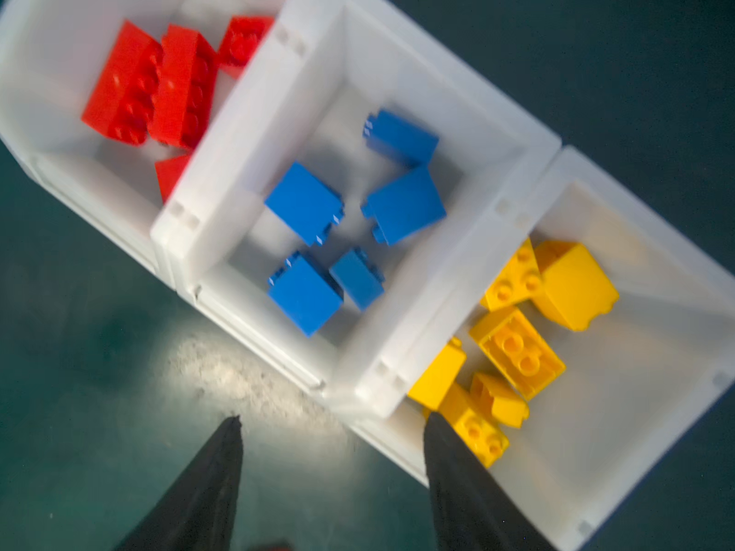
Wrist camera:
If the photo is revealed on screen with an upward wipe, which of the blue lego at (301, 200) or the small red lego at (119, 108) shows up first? The blue lego.
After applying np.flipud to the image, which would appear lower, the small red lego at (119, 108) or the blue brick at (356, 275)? The small red lego.
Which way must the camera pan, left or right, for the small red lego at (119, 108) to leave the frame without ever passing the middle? Right.
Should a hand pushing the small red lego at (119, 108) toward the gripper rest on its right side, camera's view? No.
